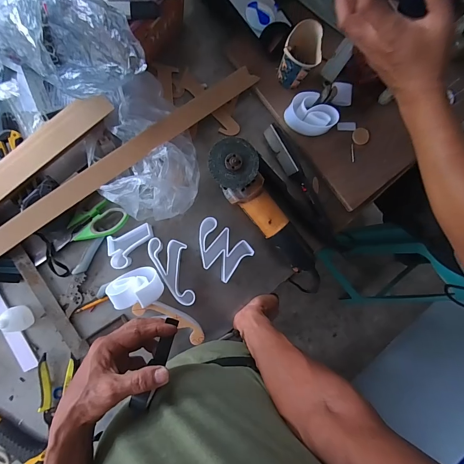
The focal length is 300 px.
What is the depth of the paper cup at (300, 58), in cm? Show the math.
Edge pixels: (312, 19), (293, 88)
Actual size ≈ 13.7 cm
Size in pixels = sqrt((312 - 293)^2 + (88 - 19)^2) = 72 px
Depth = focal length * actual size / size in pixels = 300 * 13.7 / 72 = 57.1 cm
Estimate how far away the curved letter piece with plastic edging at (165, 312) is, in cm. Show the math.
Edge pixels: (134, 305), (204, 340)
Actual size ≈ 14.3 cm
Size in pixels = sqrt((204 - 134)^2 + (340 - 305)^2) = 78 px
Depth = focal length * actual size / size in pixels = 300 * 14.3 / 78 = 55.0 cm
